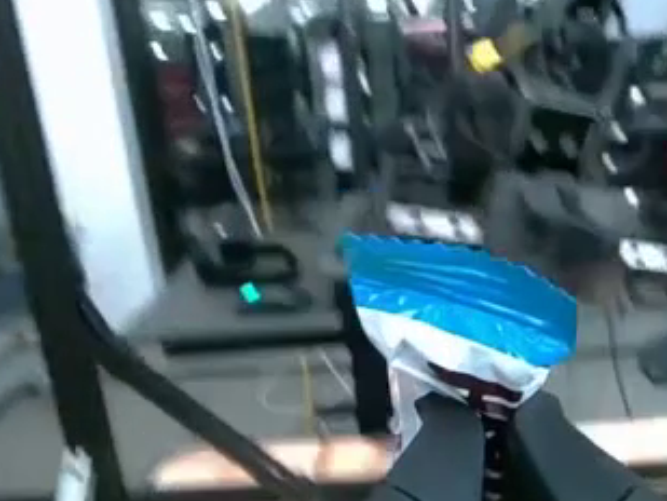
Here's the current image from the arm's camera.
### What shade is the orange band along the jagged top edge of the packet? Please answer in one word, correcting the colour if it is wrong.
Blue

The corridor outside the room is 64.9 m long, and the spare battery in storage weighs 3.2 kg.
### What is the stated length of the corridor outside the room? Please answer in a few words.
64.9 m

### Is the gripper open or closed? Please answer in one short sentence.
The gripper is closed on the packet.

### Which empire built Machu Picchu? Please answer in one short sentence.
Machu Picchu was built by the Inca Empire.

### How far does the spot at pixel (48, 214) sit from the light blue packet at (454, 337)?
0.60 m

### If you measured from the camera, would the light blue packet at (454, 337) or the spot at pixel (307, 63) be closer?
The light blue packet at (454, 337)

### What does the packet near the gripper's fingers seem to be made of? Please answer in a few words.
Shiny plastic film

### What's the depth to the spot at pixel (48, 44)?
3.36 m

